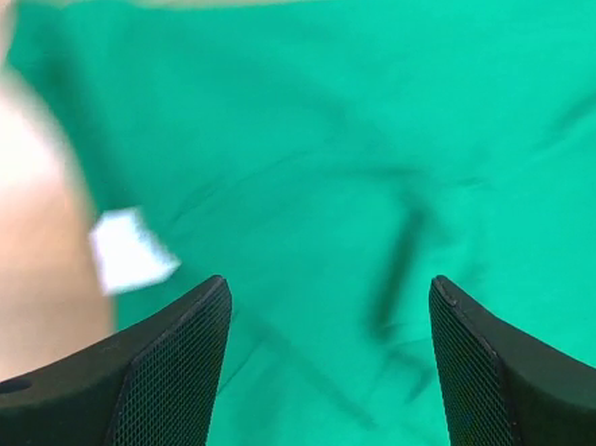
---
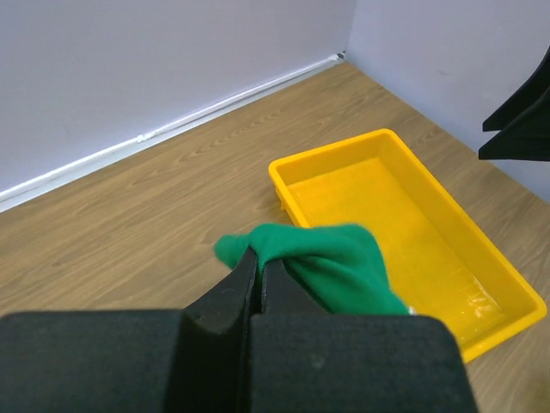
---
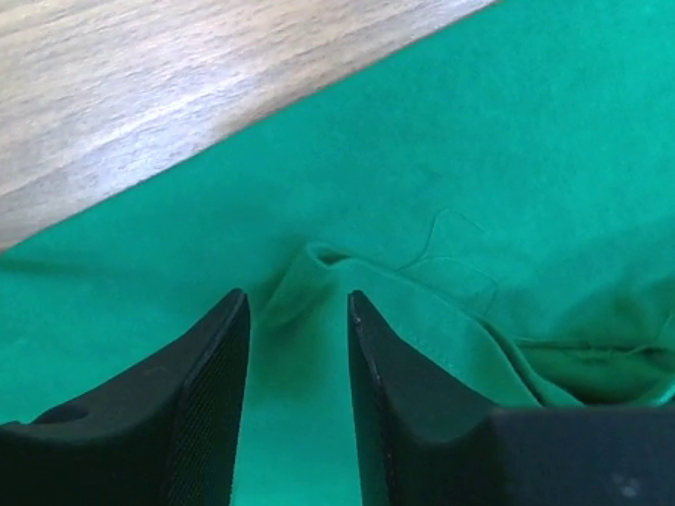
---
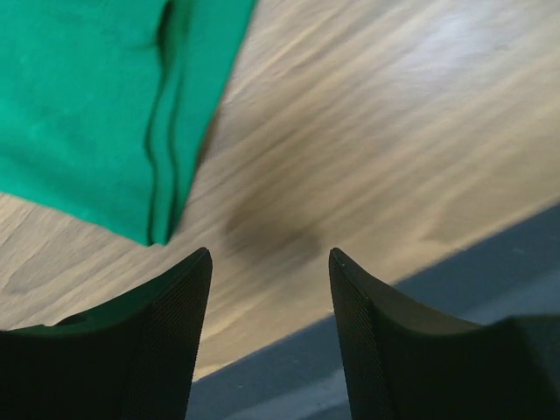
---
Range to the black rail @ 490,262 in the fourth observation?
166 mm from the camera.

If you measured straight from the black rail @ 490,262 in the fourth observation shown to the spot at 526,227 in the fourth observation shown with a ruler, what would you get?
They're about 23 mm apart.

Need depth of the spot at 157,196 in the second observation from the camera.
Approximately 571 mm.

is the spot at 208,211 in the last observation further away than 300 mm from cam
no

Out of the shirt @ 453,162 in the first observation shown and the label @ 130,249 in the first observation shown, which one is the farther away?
The shirt is the more distant one.

